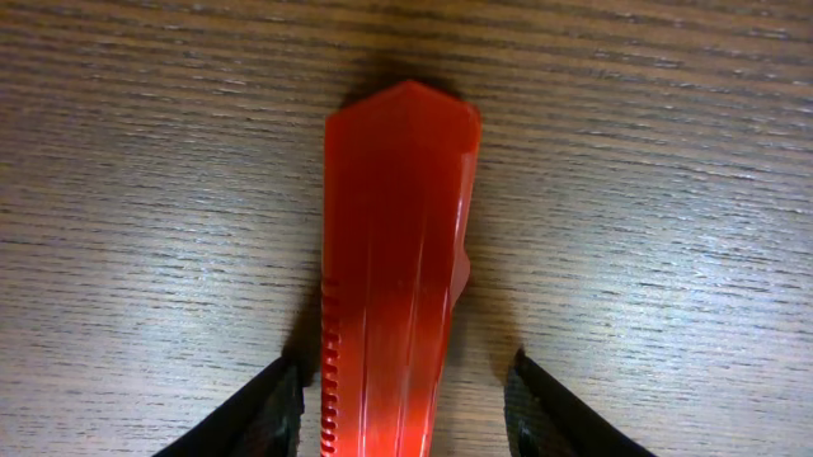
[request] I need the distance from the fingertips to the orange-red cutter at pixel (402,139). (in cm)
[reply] 5.8
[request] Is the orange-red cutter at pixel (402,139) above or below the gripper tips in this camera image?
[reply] above
